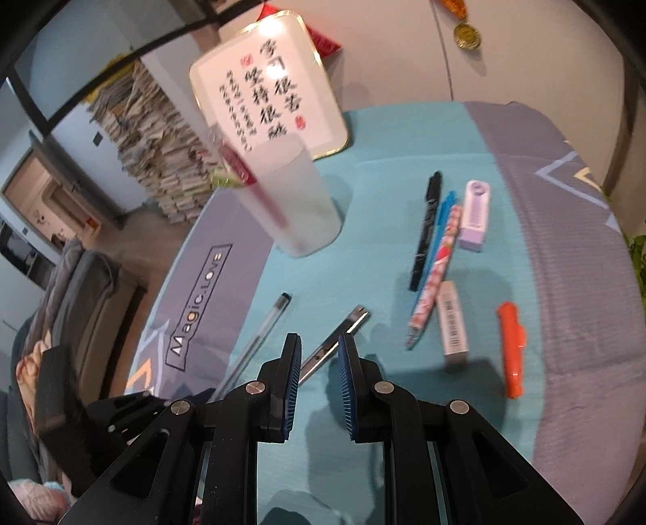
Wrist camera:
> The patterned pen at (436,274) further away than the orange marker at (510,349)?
Yes.
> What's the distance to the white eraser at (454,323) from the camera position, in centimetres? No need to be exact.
15 centimetres.
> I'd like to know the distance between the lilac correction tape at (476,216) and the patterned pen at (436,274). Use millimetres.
71 millimetres.
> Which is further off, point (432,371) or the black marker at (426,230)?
The black marker at (426,230).
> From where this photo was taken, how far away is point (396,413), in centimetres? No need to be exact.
7 centimetres.
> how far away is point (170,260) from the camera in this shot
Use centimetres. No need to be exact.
135 centimetres.
